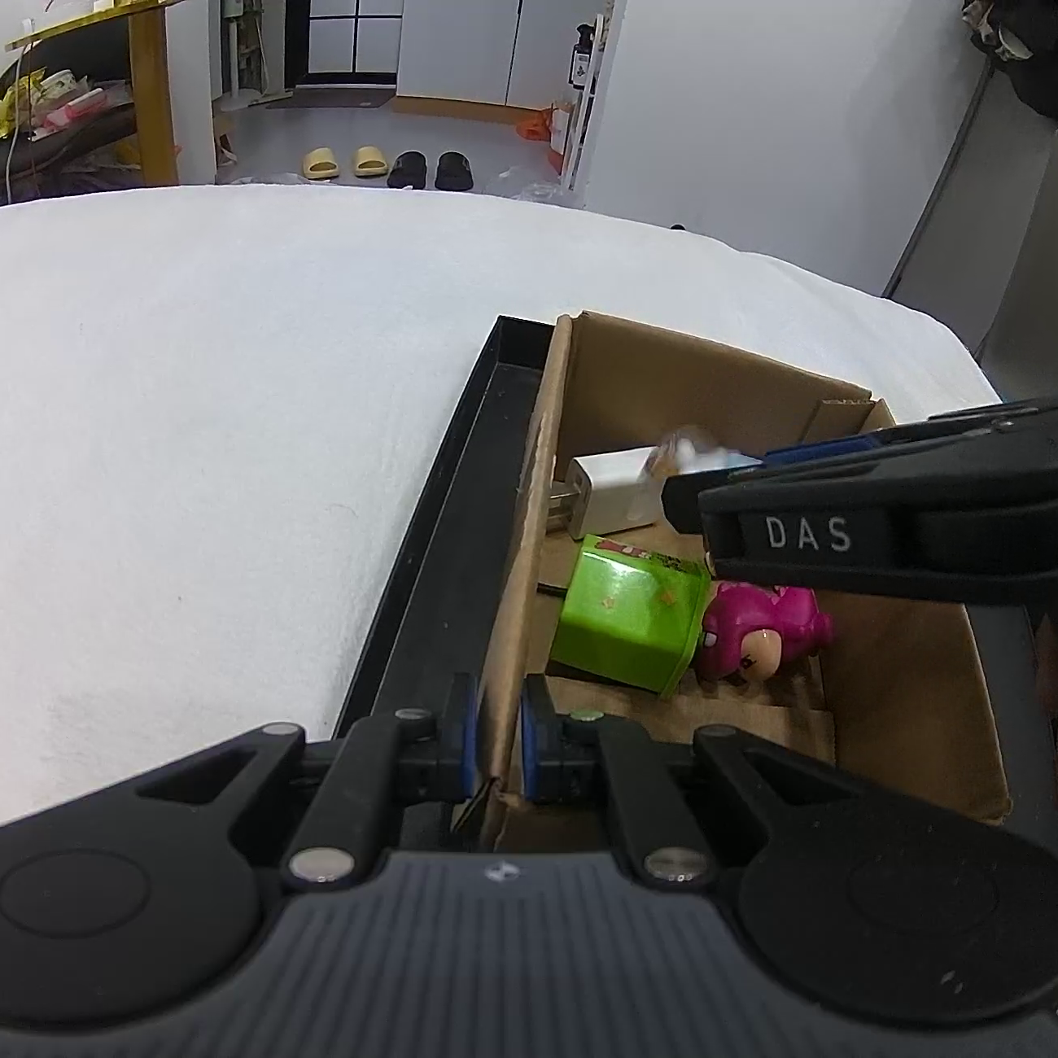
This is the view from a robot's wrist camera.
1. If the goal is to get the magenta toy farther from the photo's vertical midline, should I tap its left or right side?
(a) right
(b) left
b
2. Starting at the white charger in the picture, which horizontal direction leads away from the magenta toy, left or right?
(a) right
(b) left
b
